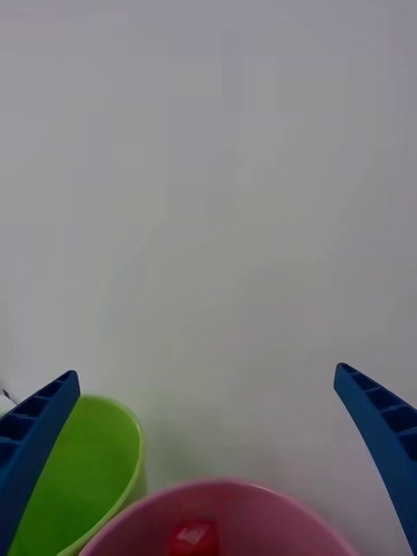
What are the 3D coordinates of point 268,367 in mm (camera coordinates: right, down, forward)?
(51, 70, 278)

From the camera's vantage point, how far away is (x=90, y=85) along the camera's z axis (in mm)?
320

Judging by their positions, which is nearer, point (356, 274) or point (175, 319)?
point (356, 274)

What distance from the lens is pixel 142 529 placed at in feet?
0.708

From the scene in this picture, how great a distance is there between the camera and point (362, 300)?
217 millimetres

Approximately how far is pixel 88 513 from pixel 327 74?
17.80 inches

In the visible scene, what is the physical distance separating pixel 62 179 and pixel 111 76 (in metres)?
0.135

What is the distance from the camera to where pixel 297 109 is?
0.212 m

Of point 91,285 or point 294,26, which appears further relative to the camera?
point 91,285

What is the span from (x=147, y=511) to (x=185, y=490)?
0.088 feet

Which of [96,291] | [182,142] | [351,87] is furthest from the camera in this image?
[96,291]

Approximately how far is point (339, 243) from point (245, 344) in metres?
0.116

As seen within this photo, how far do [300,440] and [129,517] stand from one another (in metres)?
0.144

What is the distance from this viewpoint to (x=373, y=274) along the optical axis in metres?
0.210

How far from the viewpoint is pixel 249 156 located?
23.8 centimetres

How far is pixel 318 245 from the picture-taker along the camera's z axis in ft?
0.740

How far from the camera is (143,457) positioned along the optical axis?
10.24 inches

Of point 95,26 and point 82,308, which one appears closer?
point 95,26

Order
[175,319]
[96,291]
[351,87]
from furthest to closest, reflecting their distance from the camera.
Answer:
[96,291]
[175,319]
[351,87]

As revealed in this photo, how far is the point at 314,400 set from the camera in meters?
0.260

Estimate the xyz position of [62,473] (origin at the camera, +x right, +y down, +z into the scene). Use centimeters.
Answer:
(-14.6, 19.8, 34.6)

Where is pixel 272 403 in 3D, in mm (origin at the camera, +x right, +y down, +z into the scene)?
(57, 103, 286)
